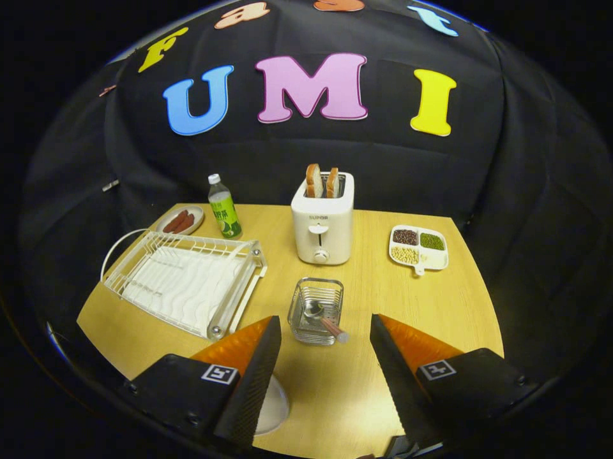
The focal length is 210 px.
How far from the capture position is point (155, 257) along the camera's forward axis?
505mm

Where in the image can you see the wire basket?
[316, 310]

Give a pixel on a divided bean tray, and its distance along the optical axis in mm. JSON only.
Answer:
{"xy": [419, 248], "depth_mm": 426}

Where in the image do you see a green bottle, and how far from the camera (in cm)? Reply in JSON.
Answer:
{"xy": [224, 207], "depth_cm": 49.4}

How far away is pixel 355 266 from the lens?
0.43m

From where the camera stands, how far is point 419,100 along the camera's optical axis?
471mm

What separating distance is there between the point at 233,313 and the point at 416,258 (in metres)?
0.40

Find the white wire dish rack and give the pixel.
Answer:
(186,280)

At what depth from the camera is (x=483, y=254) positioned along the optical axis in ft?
2.21

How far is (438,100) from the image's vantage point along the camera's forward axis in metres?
0.45

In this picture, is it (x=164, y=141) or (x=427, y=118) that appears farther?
(x=164, y=141)

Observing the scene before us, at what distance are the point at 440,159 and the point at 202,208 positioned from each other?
0.87 m

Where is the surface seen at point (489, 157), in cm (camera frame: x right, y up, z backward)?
(70.3, 34.1, -53.3)

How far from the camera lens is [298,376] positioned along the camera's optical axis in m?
0.24

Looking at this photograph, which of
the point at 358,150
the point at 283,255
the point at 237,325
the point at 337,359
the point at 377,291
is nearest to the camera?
the point at 337,359

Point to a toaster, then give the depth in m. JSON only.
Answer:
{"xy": [322, 223], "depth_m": 0.380}

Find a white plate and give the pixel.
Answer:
(273, 408)

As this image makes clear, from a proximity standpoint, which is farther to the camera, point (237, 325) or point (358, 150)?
point (358, 150)

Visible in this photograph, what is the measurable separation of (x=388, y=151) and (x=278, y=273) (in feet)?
1.80

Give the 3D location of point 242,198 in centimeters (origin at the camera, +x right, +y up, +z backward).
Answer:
(-25.5, 14.2, -80.3)

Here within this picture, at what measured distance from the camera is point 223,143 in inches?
25.77

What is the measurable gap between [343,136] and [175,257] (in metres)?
0.65

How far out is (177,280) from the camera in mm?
431
